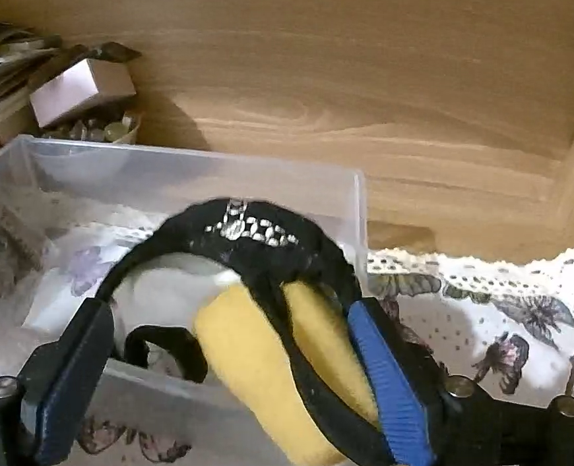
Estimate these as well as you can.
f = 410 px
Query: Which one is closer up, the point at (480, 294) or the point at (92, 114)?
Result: the point at (480, 294)
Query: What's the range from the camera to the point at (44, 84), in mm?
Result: approx. 285 mm
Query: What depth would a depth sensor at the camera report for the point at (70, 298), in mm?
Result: approx. 239 mm
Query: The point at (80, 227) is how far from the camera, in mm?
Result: approx. 295 mm
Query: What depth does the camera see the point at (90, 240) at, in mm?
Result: approx. 285 mm
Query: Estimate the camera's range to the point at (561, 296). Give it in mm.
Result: approx. 263 mm
